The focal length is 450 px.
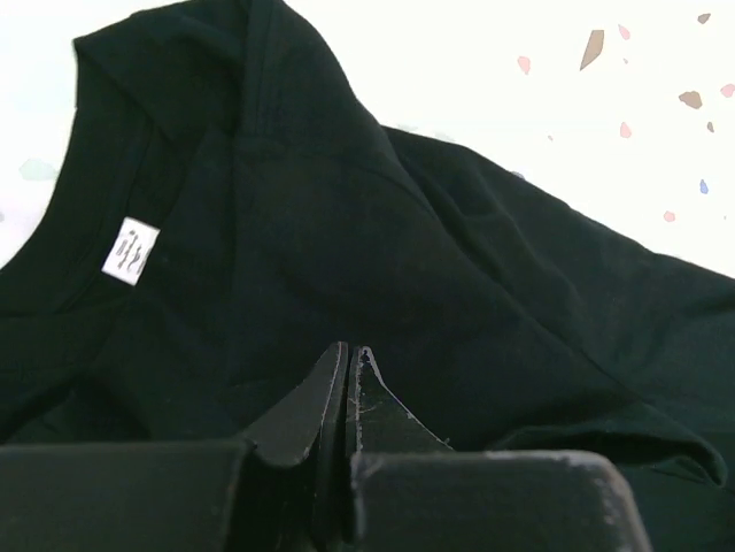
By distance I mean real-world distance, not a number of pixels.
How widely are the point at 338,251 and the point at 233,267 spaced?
0.053m

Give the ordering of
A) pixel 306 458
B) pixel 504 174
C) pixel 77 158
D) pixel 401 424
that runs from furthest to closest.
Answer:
pixel 504 174, pixel 77 158, pixel 401 424, pixel 306 458

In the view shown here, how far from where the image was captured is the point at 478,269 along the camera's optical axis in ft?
0.800

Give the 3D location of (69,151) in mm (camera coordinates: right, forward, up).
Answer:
(-142, 205, 60)

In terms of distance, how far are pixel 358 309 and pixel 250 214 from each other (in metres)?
0.072

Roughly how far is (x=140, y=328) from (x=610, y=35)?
30.8 centimetres

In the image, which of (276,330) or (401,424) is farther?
(276,330)

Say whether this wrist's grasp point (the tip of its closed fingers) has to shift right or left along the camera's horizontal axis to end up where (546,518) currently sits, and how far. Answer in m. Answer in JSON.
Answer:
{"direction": "right", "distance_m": 0.020}

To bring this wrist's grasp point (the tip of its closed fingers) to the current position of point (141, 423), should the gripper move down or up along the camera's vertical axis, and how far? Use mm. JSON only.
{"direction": "down", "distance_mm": 47}

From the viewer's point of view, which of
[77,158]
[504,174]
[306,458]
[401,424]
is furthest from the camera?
[504,174]

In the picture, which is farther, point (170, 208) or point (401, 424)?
point (170, 208)

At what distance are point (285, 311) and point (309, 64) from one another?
122 mm

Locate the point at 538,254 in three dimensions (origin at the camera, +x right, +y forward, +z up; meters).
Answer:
(0.096, 0.264, 0.015)

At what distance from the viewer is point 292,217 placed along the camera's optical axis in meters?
0.219

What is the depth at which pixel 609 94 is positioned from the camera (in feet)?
0.873

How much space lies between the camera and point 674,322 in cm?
29.1

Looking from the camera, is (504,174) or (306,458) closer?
(306,458)

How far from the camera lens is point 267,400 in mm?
231

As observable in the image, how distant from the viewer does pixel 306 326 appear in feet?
0.757

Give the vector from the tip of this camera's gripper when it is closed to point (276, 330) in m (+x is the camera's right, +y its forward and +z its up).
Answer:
(-0.042, 0.081, -0.002)

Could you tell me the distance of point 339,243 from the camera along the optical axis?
0.726 feet

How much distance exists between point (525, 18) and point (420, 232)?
137 mm

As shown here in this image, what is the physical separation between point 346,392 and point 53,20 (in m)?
0.219

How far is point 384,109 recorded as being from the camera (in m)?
0.237

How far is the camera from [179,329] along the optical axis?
0.224 metres

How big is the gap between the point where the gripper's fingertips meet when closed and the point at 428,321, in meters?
0.098

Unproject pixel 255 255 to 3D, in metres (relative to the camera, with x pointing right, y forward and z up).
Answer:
(-0.059, 0.222, 0.012)
